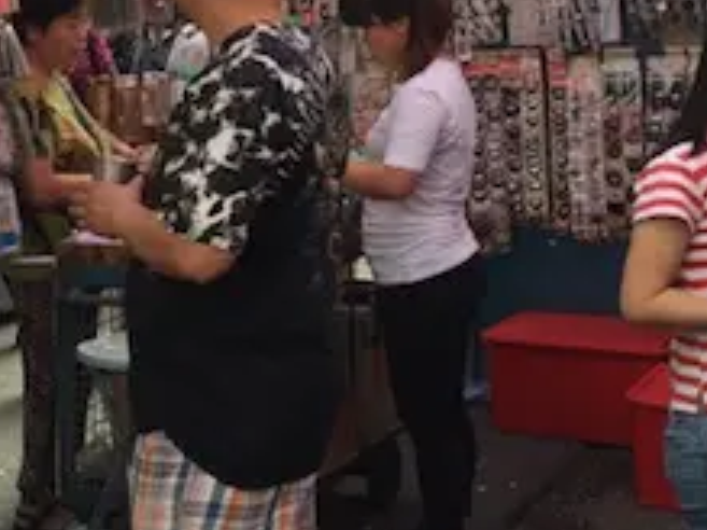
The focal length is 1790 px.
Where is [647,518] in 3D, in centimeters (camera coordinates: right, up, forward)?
(90, -78, 563)

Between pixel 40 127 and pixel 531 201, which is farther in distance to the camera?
pixel 531 201

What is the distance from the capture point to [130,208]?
9.63 ft

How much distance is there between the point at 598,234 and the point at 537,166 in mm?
339

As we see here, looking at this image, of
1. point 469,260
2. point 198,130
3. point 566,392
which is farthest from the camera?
point 566,392

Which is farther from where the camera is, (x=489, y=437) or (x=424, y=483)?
(x=489, y=437)

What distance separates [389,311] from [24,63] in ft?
4.18

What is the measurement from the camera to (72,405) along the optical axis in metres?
5.28

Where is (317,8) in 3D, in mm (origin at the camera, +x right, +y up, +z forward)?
(-140, 1000, 6977)

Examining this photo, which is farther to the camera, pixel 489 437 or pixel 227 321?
pixel 489 437

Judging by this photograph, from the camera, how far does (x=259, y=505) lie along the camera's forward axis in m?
3.09

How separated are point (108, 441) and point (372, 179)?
1.41 metres

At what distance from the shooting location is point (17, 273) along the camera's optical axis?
16.9 feet

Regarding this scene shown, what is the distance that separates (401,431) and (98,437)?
100cm

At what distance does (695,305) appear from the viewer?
3.25 metres

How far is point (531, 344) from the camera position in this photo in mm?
6364

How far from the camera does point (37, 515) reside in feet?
17.7

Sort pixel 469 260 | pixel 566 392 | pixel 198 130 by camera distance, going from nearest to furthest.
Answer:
pixel 198 130 < pixel 469 260 < pixel 566 392

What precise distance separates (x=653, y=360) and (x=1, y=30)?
2.53 metres

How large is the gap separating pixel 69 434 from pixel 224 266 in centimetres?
250

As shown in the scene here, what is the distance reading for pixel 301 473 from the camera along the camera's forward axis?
3.13m

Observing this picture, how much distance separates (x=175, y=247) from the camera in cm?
290

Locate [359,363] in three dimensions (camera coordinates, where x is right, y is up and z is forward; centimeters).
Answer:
(2, -30, 553)
